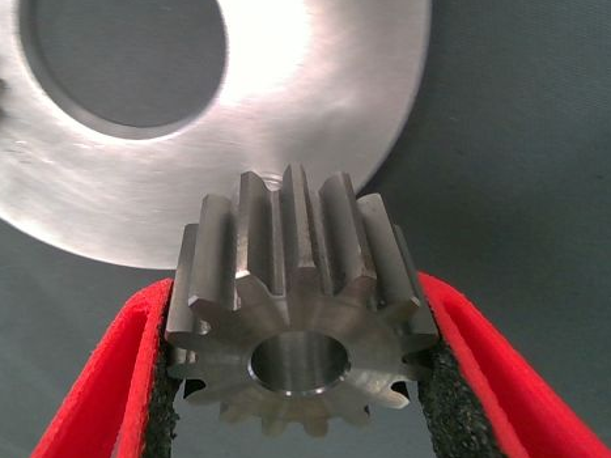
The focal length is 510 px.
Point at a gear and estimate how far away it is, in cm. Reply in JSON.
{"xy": [300, 318], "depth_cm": 7.5}
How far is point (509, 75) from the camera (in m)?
0.116
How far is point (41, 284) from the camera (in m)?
0.164
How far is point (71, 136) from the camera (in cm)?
12.8
